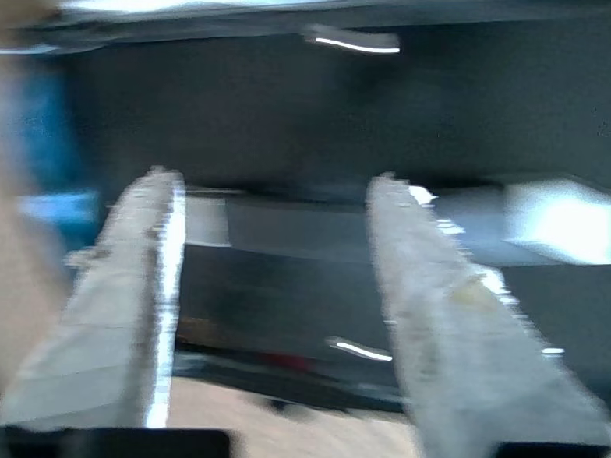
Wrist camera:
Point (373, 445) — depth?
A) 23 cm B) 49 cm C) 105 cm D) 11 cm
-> B
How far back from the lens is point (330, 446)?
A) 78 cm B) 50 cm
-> B
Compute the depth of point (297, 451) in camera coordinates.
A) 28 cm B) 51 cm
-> B
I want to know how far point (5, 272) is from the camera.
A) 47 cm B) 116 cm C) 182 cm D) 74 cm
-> A
